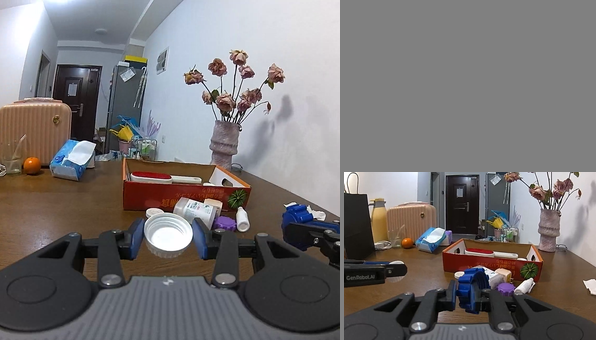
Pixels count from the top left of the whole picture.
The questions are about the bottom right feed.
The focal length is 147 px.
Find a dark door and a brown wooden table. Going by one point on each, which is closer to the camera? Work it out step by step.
Dark door: at (462, 204), depth ≈ 497.8 cm
Brown wooden table: at (566, 270), depth ≈ 49.4 cm
Compare the depths: 49.4 < 497.8
Closer: brown wooden table
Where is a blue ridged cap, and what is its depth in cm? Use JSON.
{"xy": [465, 290], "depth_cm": 11.9}
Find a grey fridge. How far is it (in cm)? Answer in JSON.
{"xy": [496, 201], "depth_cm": 315.5}
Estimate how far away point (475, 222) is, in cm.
509.2
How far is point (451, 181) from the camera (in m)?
4.800
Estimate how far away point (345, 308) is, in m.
0.261
